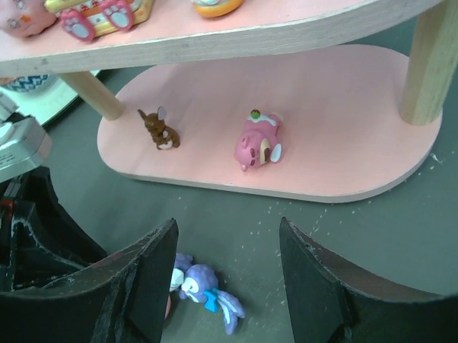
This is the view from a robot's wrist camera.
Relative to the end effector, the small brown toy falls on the left.
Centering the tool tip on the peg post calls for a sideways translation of 13.2 centimeters right.
